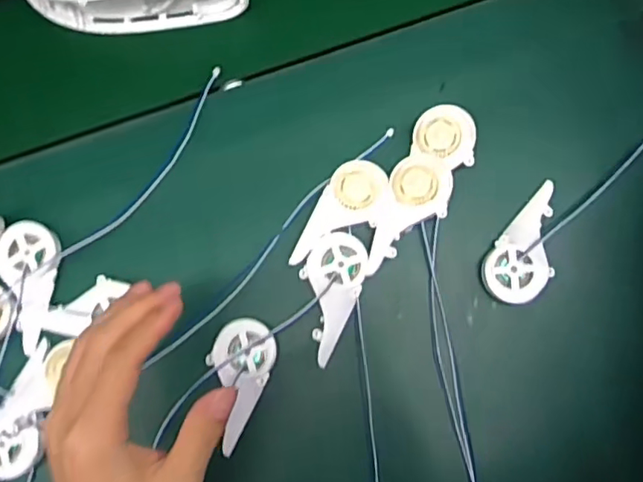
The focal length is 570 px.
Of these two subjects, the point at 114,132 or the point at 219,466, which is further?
the point at 114,132

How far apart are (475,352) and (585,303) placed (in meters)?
0.09

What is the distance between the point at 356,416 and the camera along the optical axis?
41.3 cm

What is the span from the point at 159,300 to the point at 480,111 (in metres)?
0.28

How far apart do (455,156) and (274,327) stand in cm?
18.0

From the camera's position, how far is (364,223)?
42.5 centimetres

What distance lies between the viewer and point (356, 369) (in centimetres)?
41.9

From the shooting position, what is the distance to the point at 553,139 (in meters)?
0.44

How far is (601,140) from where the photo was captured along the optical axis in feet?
1.41

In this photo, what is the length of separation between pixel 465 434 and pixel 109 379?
0.26 metres

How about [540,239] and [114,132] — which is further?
[114,132]

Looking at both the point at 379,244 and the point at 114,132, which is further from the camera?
the point at 114,132

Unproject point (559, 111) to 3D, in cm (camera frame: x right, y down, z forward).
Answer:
(18.4, -10.0, 44.2)

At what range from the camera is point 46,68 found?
744 millimetres

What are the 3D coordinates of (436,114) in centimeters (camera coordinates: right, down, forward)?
(8.5, -9.4, 42.4)

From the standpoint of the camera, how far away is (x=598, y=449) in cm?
41.2

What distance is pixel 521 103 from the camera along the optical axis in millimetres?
446

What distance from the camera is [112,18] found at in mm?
463

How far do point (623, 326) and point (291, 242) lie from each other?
256 millimetres

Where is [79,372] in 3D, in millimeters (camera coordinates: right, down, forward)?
(-122, 66, 289)

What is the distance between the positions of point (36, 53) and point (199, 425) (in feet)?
2.10
